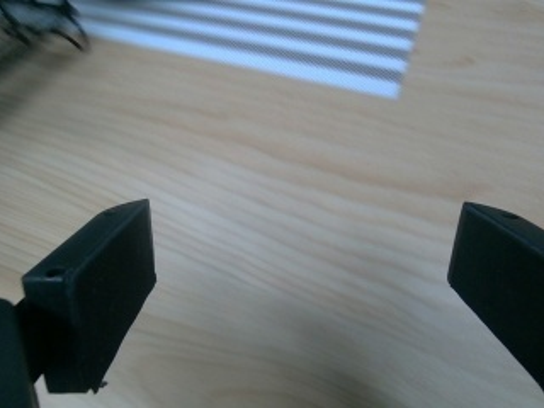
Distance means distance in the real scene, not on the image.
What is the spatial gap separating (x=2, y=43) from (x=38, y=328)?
270mm

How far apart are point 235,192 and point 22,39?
0.674 ft

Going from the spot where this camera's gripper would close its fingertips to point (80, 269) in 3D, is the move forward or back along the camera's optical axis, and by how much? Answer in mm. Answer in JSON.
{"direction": "back", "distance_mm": 50}

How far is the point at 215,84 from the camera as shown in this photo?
0.225m

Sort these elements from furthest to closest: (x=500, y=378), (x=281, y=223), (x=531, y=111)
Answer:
(x=531, y=111)
(x=281, y=223)
(x=500, y=378)

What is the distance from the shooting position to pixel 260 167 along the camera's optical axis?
187 mm

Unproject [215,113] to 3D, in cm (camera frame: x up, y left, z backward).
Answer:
(5.2, 3.3, -21.1)

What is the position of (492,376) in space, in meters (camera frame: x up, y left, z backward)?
(-0.061, -0.077, -0.130)

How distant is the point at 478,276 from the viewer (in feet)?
0.275

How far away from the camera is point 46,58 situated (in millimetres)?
250

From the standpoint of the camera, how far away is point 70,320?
0.202 feet

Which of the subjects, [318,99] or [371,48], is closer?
[318,99]

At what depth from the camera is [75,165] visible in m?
0.195

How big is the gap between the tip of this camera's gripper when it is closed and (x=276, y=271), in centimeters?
4.9

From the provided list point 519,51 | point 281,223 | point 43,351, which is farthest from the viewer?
point 519,51

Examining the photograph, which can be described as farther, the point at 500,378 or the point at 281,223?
the point at 281,223

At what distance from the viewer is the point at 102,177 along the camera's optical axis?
189mm

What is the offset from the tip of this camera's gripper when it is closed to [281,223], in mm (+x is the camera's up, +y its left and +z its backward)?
(-2, 2, -56)

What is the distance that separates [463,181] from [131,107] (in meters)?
0.185

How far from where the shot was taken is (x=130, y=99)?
22.1 centimetres

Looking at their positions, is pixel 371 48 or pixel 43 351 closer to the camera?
pixel 43 351

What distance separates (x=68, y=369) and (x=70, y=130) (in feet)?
0.595

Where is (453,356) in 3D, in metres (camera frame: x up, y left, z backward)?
(-0.055, -0.066, -0.135)

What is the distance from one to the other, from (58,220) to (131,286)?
0.121 m

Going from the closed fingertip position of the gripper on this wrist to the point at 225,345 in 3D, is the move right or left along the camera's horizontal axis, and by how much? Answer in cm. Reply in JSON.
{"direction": "left", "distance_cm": 2.4}

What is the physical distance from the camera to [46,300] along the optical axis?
6.1 cm
